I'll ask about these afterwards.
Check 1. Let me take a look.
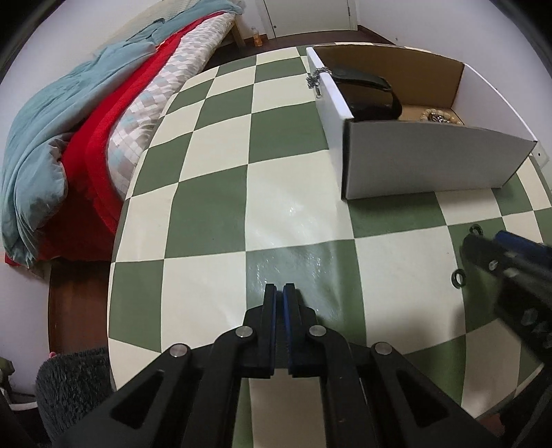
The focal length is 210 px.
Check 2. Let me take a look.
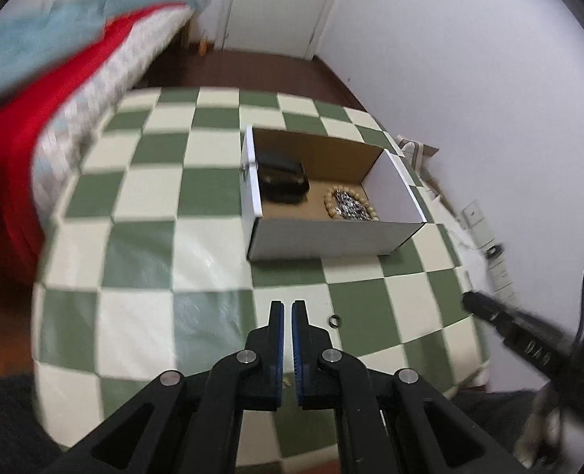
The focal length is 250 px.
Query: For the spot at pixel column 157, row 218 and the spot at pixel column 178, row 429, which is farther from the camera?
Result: the spot at pixel column 157, row 218
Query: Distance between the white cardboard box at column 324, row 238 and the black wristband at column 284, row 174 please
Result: 3.3 in
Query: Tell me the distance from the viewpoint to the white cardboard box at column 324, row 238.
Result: 8.8 in
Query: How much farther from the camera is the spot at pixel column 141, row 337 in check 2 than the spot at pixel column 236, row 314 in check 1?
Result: 1.5 in
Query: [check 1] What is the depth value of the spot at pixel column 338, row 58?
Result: 5.3 in
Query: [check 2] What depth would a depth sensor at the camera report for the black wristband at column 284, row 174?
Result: 10.1 in
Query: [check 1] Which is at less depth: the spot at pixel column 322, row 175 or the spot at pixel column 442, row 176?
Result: the spot at pixel column 442, row 176
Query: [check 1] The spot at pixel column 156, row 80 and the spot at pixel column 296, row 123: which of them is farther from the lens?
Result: the spot at pixel column 156, row 80
